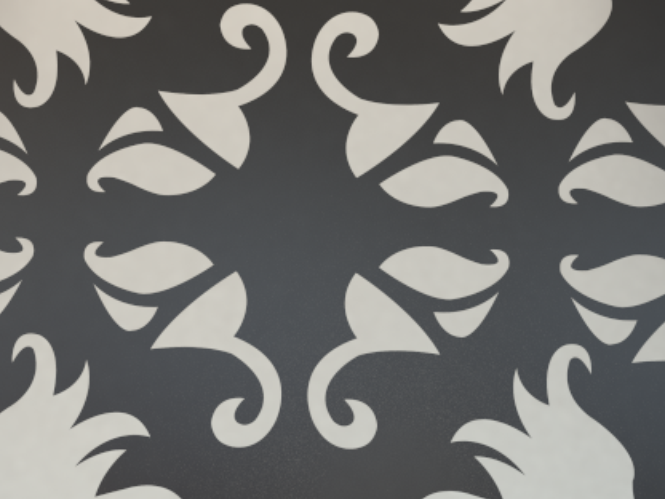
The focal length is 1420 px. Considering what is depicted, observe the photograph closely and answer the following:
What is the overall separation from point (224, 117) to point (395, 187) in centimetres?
44

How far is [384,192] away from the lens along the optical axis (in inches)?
132

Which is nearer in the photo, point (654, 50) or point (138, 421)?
point (138, 421)

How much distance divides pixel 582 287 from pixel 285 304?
0.69 metres

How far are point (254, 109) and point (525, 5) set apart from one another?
698mm

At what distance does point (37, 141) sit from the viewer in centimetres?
331

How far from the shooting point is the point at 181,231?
10.8ft

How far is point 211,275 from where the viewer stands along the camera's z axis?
329 centimetres

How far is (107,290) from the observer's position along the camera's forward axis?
3.27 metres

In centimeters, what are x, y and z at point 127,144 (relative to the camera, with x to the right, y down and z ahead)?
(-49, -25, 332)

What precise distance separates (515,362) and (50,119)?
4.03 feet

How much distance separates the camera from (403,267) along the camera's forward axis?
3.33 m

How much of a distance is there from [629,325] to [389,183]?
0.64 meters

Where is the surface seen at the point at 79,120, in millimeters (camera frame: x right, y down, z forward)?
(-601, -306, 3325)

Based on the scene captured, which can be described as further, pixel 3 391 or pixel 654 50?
pixel 654 50

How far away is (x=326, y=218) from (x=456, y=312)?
371 millimetres

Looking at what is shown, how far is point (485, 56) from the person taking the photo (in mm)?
3427

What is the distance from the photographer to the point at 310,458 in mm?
3246

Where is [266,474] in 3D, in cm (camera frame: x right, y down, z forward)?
(-15, 51, 323)

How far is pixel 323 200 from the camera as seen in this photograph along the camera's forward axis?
3342 mm
